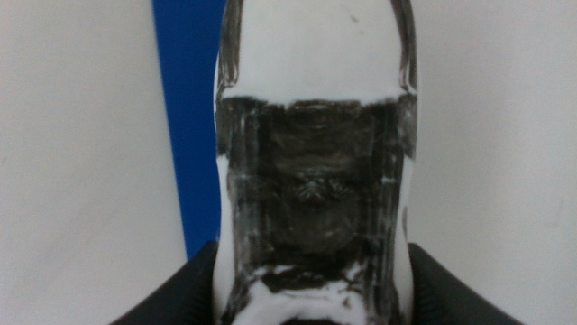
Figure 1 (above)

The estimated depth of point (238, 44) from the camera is 85 millimeters.
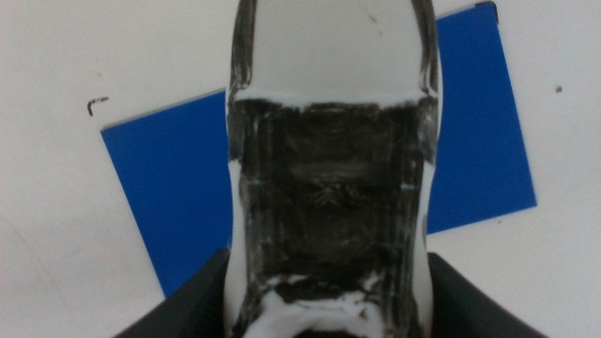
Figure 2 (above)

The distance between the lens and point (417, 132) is 189 millimeters.
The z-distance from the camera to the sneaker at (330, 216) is 78 millimeters.
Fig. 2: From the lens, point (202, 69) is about 199 millimeters away.
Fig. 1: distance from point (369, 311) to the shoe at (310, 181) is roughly 27 millimeters
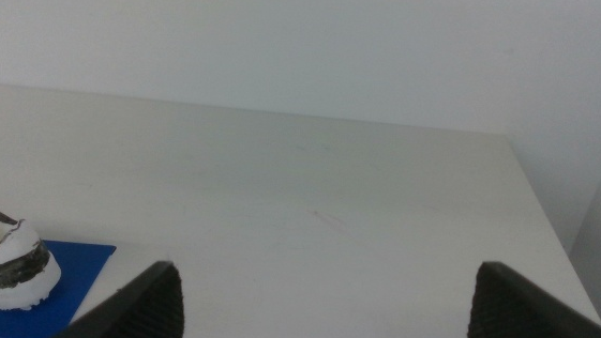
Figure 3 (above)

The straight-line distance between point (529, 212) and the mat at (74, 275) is 423 millimeters.
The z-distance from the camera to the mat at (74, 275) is 376 millimeters.
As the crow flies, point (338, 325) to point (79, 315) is 183 millimeters.
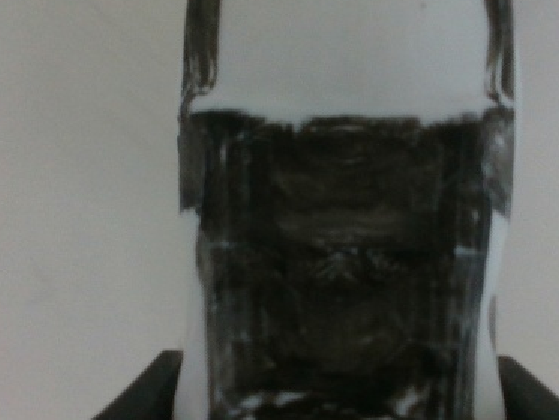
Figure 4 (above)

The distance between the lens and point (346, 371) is 77 millimeters.
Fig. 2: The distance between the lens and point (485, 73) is 195 millimeters.
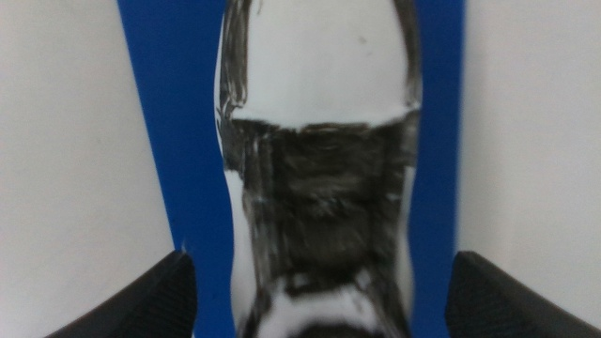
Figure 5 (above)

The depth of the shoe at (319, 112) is 98 millimeters.
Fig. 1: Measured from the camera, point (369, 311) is 77 millimeters away.
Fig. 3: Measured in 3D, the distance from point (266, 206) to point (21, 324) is 218 millimeters.
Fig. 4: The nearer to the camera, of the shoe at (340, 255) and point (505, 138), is the shoe at (340, 255).
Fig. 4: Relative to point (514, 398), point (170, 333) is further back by 88 millimeters.
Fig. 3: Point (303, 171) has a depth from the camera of 530 millimeters.
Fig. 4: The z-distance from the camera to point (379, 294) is 78 millimeters.
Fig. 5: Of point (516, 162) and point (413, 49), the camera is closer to point (413, 49).
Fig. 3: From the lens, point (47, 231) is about 418 millimeters away.
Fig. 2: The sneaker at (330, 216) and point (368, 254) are 10 millimeters apart.
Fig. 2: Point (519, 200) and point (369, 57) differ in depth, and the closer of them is point (369, 57).
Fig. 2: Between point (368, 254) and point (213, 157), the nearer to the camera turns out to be point (368, 254).
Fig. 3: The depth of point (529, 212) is 493 millimeters.
